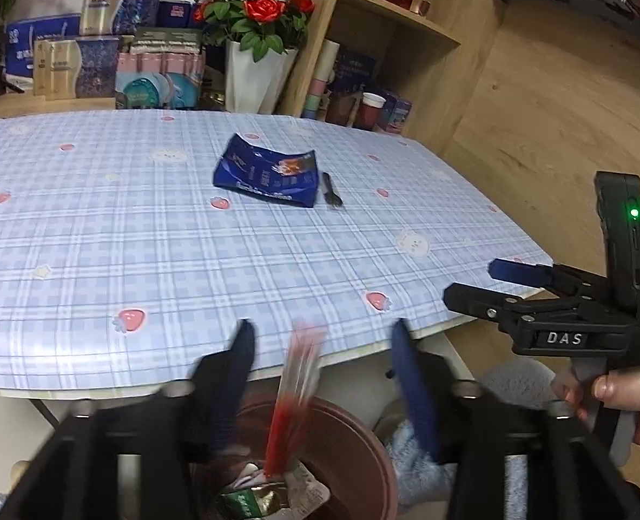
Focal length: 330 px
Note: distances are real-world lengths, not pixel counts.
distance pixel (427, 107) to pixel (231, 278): 0.870 meters
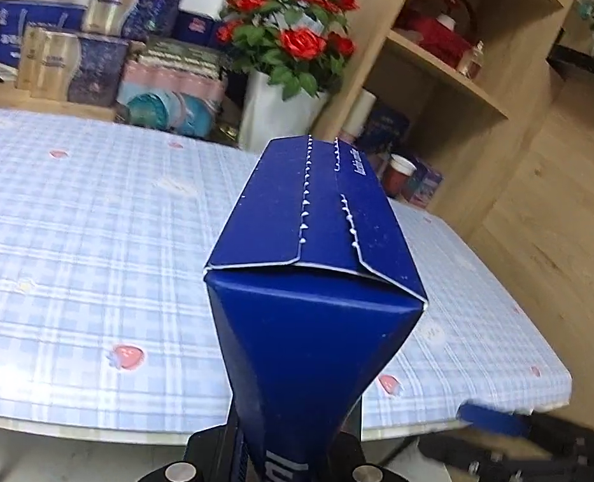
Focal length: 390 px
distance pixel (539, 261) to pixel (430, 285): 0.452 meters
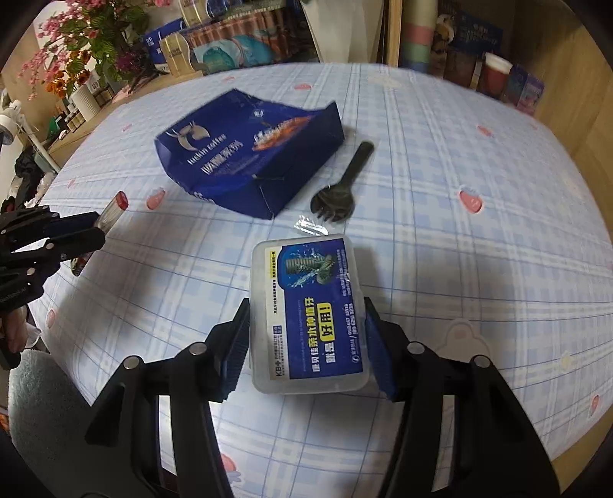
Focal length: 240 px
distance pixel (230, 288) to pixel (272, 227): 0.053 meters
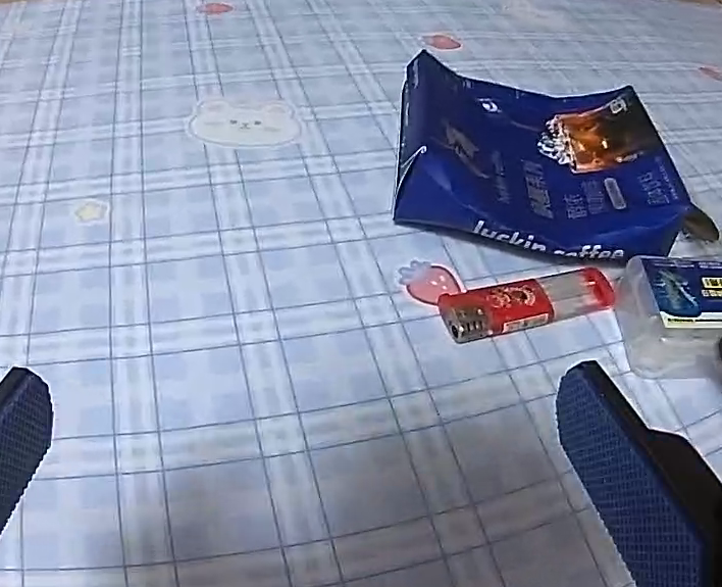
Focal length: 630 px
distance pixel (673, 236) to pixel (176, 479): 0.252 meters
